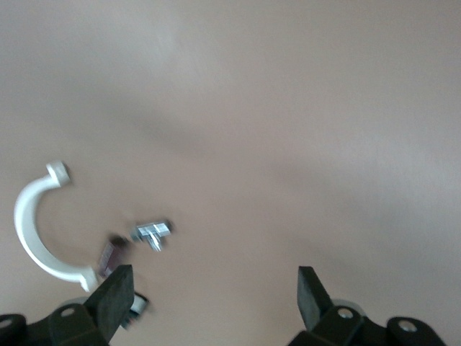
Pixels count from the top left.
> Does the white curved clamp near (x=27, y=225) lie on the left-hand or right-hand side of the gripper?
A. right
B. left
B
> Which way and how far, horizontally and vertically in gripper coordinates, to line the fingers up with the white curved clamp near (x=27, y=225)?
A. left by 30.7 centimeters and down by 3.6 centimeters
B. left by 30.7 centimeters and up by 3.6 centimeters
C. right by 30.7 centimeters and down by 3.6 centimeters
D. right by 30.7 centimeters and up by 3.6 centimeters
A
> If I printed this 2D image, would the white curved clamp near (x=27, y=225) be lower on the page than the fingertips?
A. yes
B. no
B
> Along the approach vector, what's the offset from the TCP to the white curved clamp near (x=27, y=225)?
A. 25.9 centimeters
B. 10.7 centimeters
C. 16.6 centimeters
A
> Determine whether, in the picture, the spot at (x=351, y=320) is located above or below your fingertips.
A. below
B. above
A
